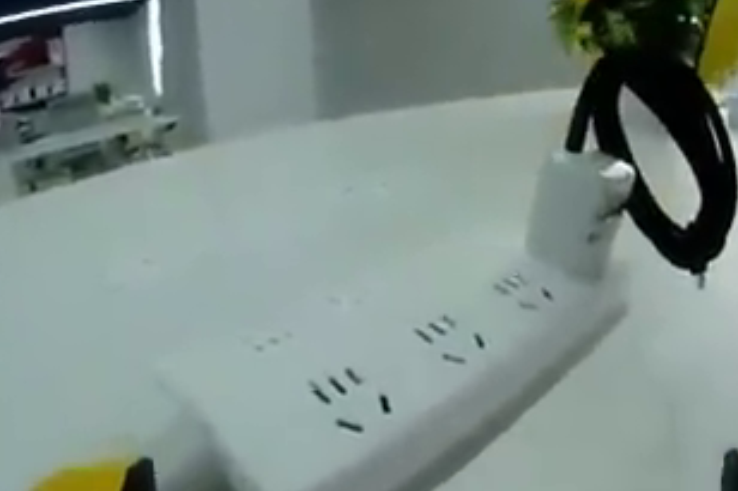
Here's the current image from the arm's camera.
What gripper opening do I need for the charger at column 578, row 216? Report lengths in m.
0.039 metres

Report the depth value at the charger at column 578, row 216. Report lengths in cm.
21.4 centimetres

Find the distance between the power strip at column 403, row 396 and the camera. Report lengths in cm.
15.3 centimetres

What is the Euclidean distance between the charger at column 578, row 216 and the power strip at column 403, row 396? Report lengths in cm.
11.1 centimetres

